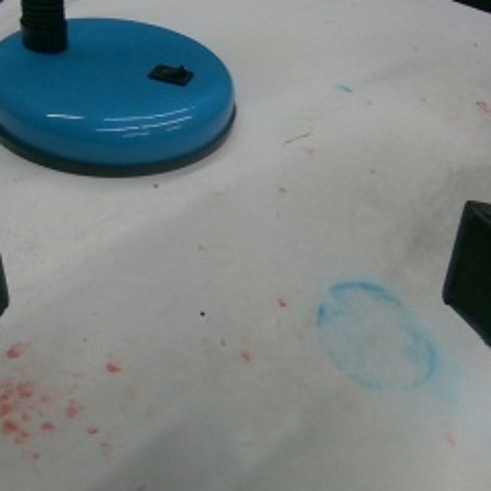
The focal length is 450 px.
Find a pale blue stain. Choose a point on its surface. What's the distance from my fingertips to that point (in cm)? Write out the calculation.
Where the fingertips would meet: at (222, 226), depth ~ 10.8 cm
Pale blue stain: at (375, 342), depth ~ 16.8 cm
Ahead = object depth - fingertip depth = 16.8 - 10.8 = 6.0 cm
Right of the fingertips ~ 6.1 cm
Down from the fingertips ~ 4.1 cm
Straight-line distance = sqrt(ahead**2 + right**2 + down**2) = sqrt(6.0**2 + 6.1**2 + 4.1**2) = 9.5 cm
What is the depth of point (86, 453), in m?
0.128
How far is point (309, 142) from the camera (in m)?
0.262
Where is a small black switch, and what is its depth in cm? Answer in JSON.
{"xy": [176, 76], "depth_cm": 24.2}
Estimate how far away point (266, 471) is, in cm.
13.1
